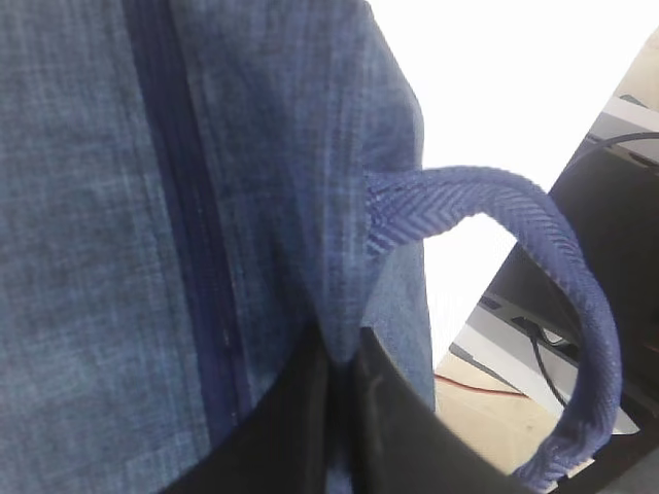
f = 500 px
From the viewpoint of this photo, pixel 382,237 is 121 mm away.
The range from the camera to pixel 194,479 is 63 mm.
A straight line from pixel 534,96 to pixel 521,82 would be 12 mm long.
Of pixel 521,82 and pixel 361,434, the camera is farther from pixel 521,82.
